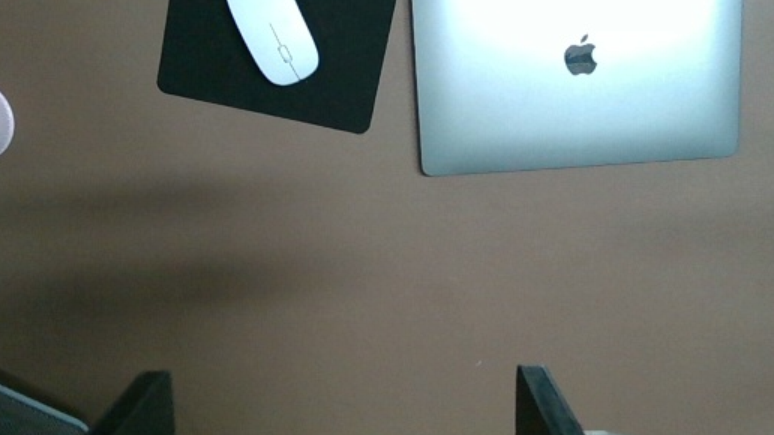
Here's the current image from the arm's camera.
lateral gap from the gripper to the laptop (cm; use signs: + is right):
18.3
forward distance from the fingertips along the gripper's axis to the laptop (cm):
38.7
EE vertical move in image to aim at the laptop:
up
